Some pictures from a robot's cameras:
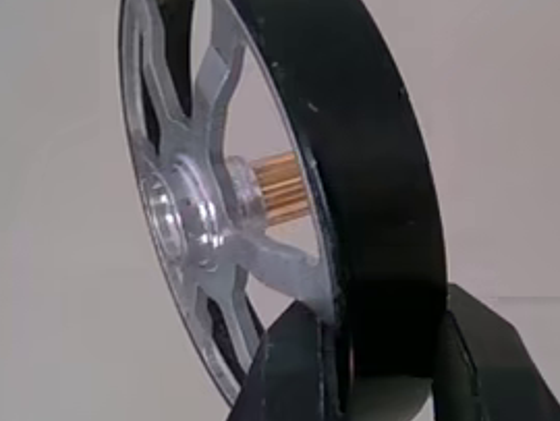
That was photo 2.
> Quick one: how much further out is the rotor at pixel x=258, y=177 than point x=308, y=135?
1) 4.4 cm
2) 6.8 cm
1) 4.4 cm
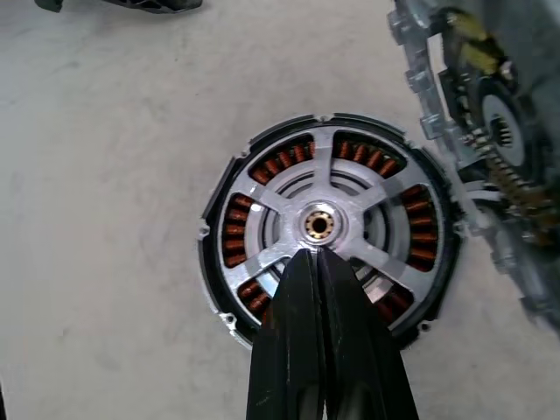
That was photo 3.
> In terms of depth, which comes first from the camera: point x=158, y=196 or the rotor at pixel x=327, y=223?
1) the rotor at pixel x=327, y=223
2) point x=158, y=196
1) the rotor at pixel x=327, y=223
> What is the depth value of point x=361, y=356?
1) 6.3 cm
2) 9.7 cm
1) 6.3 cm
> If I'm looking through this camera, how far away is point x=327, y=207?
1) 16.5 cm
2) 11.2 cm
2) 11.2 cm
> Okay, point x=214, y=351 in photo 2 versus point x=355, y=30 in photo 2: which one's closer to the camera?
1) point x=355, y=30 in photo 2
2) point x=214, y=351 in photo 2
1) point x=355, y=30 in photo 2
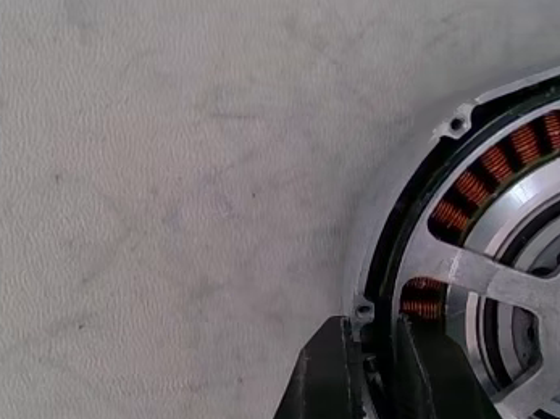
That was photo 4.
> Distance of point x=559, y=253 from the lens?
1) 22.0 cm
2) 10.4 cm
2) 10.4 cm
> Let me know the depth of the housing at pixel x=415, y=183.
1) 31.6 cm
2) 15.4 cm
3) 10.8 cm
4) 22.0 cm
3) 10.8 cm
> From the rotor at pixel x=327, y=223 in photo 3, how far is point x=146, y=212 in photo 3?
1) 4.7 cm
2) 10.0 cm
2) 10.0 cm
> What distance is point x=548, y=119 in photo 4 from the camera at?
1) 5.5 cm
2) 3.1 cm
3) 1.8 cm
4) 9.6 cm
4) 9.6 cm
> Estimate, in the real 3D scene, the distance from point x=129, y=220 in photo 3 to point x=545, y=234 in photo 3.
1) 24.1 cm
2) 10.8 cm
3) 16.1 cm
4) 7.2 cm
3) 16.1 cm
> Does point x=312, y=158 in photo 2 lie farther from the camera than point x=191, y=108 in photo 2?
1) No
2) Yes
1) No
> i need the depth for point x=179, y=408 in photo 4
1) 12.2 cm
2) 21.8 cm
1) 12.2 cm
